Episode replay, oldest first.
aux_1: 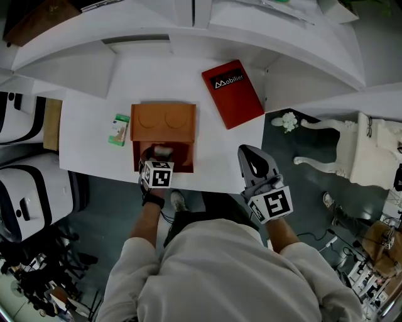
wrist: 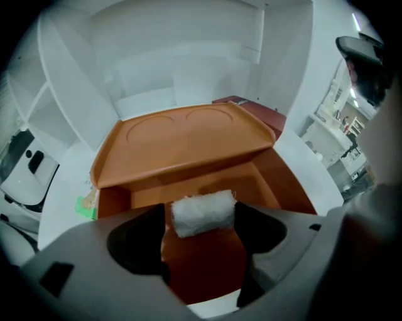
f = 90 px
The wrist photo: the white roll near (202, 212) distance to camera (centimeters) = 8.7
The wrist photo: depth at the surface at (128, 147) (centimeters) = 11.5
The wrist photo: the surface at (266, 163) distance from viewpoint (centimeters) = 13.4
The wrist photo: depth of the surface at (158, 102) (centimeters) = 36.6
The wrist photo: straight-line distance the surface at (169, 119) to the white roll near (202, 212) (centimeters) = 15.4
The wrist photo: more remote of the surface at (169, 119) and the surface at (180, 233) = surface at (169, 119)
